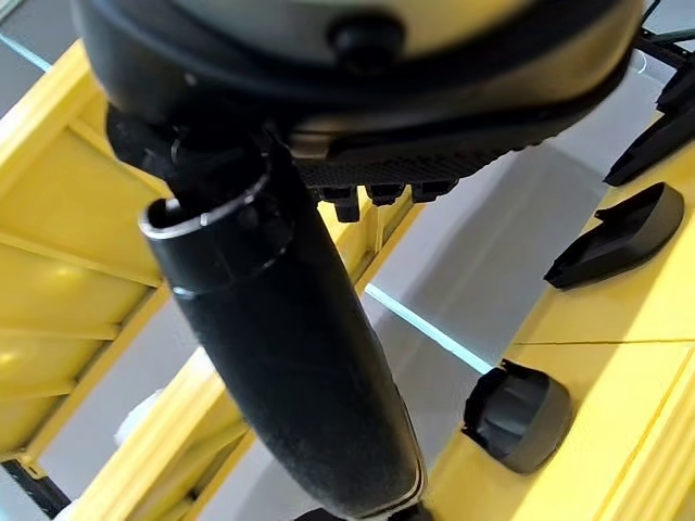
Q1. How much distance lies between pixel 251,422 and pixel 550,413, point to point, in inches? Format: JSON
A1. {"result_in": 17.7}

Q2. How much distance lies between pixel 451,166 and pixel 402,169, point to point, in inches? Format: JSON
A2. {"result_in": 0.4}

Q3. How much distance lies between pixel 605,494 and pixel 565,382, point to point, in inches? Format: JSON
A3. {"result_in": 8.0}

Q4. whats closer to the camera pixel 605,494 or pixel 402,169
Format: JSON
A4. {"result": "pixel 402,169"}

Q5. How far away does pixel 451,166 sit from the point where this was shot, in inches? Format: JSON
A5. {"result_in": 2.7}

Q6. Find the depth of pixel 251,422. (Unit: inches) Format: JSON
A6. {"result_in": 2.8}

